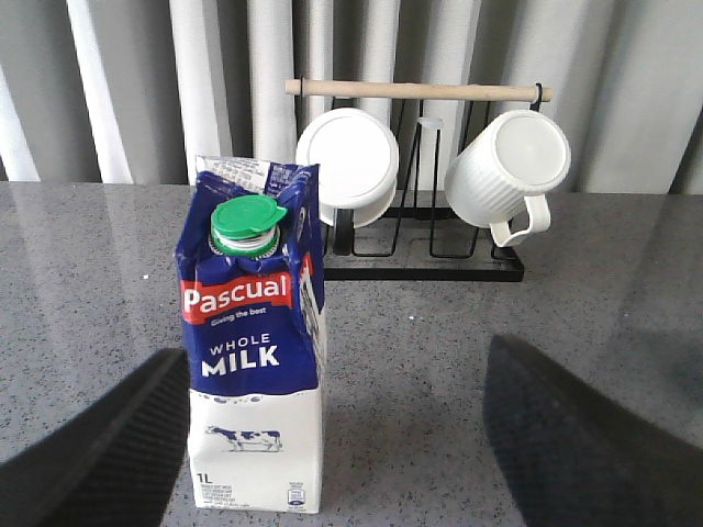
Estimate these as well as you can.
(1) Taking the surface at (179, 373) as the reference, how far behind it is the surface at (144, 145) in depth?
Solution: 560 mm
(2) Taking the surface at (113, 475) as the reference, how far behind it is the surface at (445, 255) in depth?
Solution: 485 mm
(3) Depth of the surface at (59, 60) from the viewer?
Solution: 626 mm
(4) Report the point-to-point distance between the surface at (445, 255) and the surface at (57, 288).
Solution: 373 mm
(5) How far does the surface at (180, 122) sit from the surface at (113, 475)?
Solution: 655 mm
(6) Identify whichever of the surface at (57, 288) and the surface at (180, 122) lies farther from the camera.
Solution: the surface at (180, 122)
